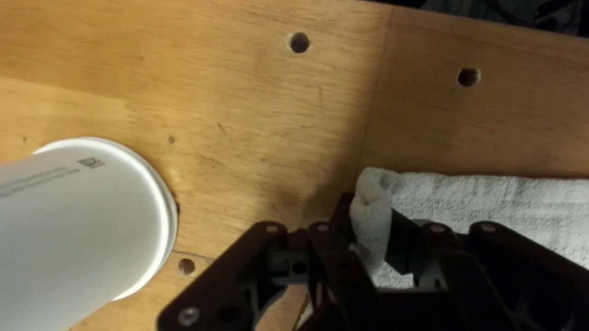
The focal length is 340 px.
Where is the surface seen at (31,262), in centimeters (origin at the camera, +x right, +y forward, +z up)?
(-8.5, 10.8, -3.0)

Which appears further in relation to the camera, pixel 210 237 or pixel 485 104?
pixel 210 237

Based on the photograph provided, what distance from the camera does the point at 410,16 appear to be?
156 mm

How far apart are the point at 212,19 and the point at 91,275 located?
0.12 metres

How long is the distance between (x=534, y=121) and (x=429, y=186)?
0.06 metres

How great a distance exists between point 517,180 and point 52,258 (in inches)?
7.76

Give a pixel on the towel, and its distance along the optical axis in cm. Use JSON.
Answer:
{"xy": [487, 197], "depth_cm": 16.5}

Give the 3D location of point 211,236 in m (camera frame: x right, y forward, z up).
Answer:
(-0.046, 0.184, -0.037)

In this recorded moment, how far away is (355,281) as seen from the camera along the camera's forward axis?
91 mm

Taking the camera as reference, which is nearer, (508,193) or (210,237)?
(508,193)

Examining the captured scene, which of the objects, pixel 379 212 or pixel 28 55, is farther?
pixel 28 55

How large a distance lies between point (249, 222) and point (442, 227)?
0.10 meters

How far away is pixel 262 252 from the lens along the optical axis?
112 millimetres

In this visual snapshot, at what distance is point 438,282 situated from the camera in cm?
10.3

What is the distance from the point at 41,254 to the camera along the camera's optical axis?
11.2 centimetres

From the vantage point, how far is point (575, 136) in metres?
0.16

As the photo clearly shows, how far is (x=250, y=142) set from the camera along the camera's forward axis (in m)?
0.17

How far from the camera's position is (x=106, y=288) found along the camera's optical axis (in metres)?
0.14
